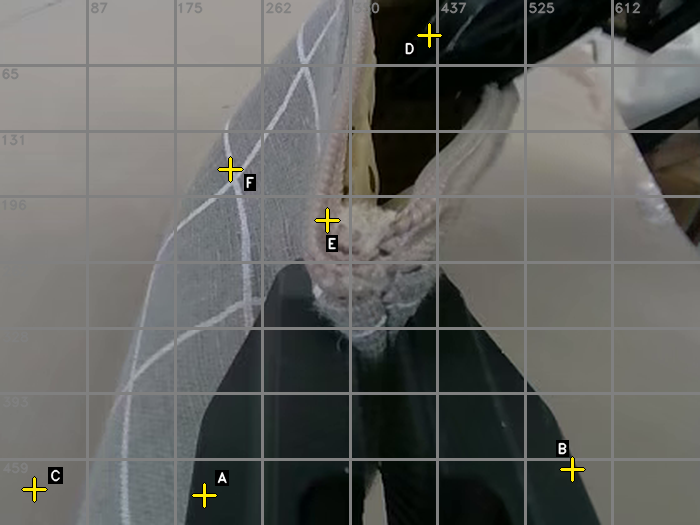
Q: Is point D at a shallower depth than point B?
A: No
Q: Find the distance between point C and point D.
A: About 14.6 cm
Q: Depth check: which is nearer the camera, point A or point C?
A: Point A
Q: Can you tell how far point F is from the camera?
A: About 14.5 cm
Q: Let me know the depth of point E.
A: About 7.4 cm
